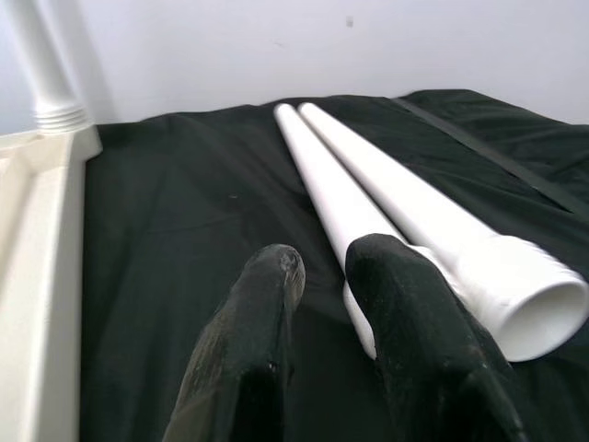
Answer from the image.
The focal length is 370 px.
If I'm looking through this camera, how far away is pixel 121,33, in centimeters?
46.9
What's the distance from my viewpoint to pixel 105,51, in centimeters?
47.5
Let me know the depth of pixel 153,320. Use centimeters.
20.0
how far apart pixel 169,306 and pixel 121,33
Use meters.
0.413
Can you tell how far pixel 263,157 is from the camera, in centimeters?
38.9
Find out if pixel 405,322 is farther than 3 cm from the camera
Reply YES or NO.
YES
